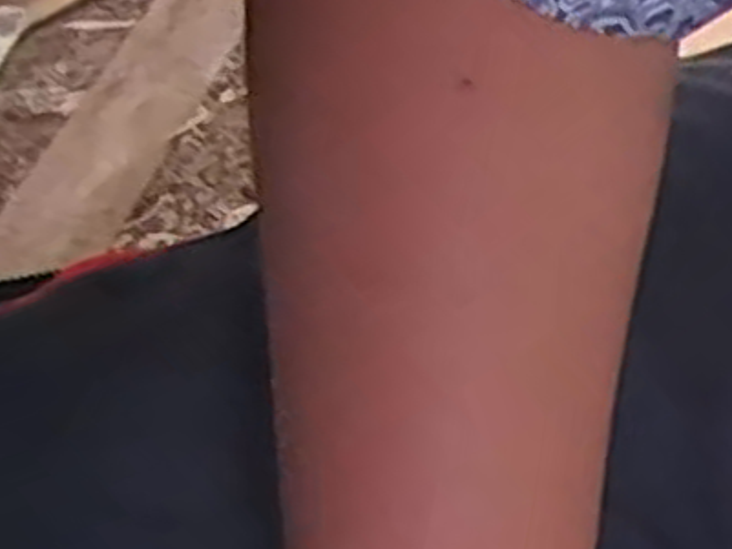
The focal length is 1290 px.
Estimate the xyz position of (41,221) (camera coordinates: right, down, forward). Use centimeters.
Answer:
(-15.5, -2.5, 62.6)

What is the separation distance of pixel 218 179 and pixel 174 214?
0.092 ft

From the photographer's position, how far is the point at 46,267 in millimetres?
593

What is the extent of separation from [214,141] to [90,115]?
0.07 meters

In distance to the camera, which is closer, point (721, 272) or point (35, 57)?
point (721, 272)

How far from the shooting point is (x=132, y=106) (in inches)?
26.01

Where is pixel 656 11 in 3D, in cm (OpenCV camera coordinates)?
(5.2, -4.7, 23.0)

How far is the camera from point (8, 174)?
656mm

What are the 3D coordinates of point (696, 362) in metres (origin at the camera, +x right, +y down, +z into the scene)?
(0.074, 0.020, 0.286)

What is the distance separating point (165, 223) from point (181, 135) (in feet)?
0.17

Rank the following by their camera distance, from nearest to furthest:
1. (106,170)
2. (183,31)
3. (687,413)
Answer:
(687,413), (106,170), (183,31)

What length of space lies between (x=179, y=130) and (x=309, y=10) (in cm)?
43.0

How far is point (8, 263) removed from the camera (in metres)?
0.60

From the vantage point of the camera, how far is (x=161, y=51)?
0.69 m

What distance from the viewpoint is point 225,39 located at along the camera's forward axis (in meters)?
0.69

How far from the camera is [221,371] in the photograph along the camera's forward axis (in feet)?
0.91

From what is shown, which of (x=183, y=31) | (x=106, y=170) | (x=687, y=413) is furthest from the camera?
(x=183, y=31)

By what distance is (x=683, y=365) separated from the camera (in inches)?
11.25

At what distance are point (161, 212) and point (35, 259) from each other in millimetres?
65

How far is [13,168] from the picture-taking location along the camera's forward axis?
0.66 metres

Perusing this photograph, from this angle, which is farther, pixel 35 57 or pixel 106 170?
pixel 35 57

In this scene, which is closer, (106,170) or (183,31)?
(106,170)

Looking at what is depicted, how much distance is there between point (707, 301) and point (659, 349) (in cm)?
1.7
